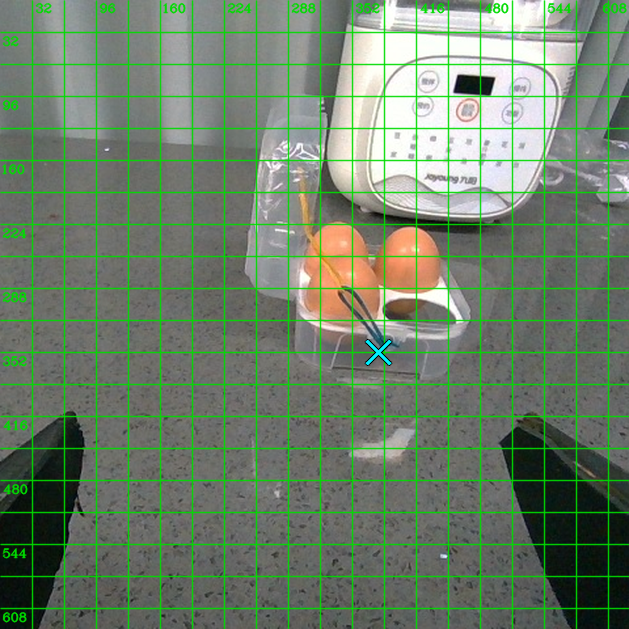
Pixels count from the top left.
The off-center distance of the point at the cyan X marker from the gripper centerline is 6.8 cm to the right.
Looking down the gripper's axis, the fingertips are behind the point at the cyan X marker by 17.6 cm.
